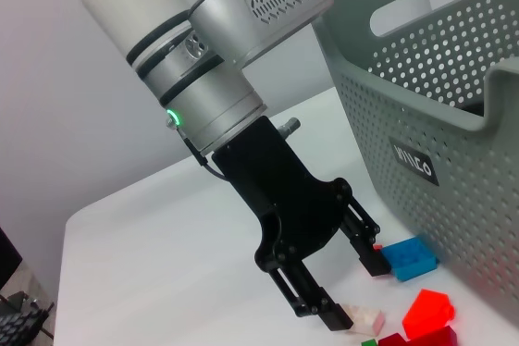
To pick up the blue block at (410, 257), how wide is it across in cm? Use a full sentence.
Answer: The width of the blue block at (410, 257) is 2.8 centimetres.
